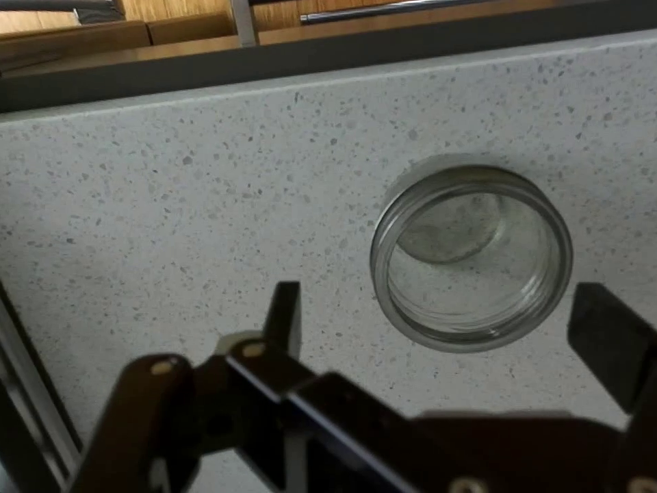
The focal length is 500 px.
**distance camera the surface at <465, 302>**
about 30.8 centimetres

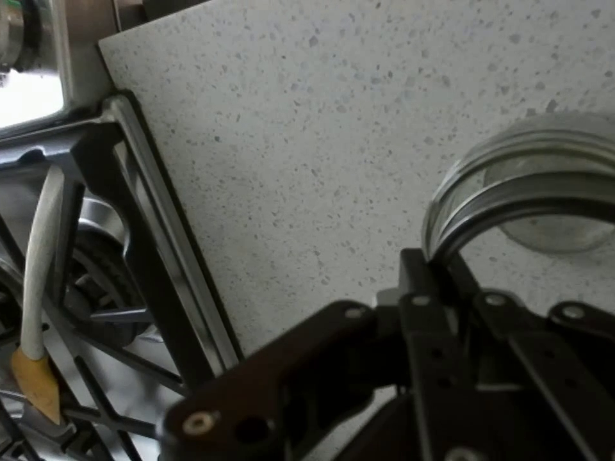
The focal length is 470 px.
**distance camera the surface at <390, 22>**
about 20.5 centimetres

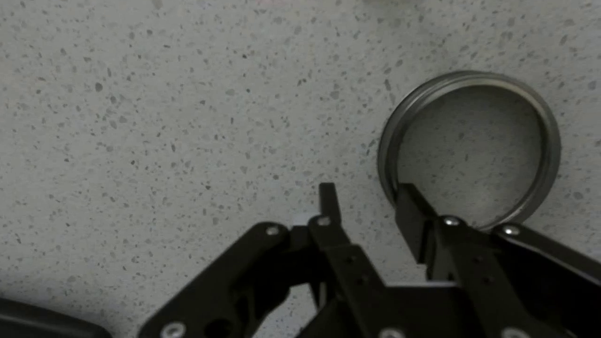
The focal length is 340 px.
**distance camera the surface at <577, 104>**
about 17.9 centimetres

